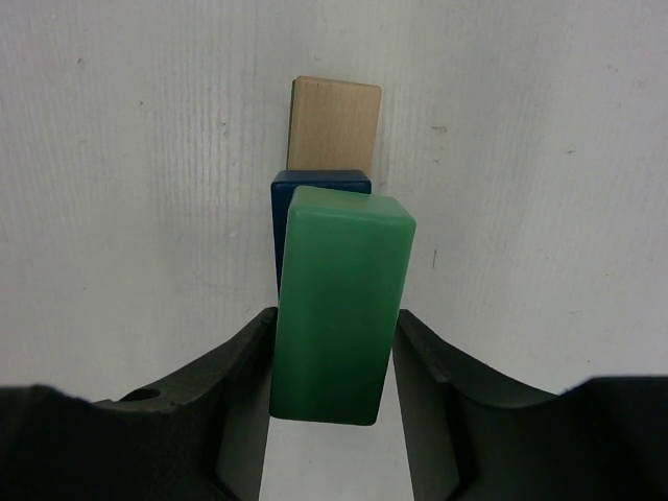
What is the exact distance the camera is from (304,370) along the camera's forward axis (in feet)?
0.353

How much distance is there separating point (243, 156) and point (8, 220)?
11.4cm

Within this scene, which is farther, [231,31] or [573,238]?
[573,238]

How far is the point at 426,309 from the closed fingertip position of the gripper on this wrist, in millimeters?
77

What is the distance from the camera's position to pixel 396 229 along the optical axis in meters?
0.096

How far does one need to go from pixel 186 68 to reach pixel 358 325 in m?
0.136

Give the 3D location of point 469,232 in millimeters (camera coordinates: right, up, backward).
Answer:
(62, 12, -200)

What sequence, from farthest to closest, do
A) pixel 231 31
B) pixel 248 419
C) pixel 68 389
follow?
pixel 68 389 → pixel 231 31 → pixel 248 419

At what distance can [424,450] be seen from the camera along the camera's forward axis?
0.091m

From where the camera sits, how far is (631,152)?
0.626ft

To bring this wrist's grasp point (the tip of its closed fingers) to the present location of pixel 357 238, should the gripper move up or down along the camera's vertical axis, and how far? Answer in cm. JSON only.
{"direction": "up", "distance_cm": 2.2}

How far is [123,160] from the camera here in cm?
18.2

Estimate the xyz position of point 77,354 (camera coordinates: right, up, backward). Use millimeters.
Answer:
(-137, -50, -210)

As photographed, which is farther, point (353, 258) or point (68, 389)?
point (68, 389)

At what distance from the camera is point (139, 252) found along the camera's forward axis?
195mm

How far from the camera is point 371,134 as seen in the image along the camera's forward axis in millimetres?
142

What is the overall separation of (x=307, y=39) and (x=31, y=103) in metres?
0.120

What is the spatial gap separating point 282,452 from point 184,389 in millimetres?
184

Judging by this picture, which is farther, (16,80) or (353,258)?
(16,80)

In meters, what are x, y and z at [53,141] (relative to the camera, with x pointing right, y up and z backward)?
(-0.126, 0.051, -0.178)

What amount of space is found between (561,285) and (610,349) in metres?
0.052

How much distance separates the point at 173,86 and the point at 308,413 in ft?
0.474

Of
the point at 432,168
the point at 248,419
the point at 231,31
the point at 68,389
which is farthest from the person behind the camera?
the point at 68,389

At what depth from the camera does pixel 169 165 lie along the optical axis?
0.601 feet

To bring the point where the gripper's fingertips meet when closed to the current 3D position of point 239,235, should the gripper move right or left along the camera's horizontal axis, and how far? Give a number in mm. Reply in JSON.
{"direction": "left", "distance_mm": 47}

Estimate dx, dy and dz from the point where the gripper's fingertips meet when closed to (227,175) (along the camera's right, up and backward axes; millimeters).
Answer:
(-51, 55, -37)

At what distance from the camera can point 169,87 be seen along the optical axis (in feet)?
0.567
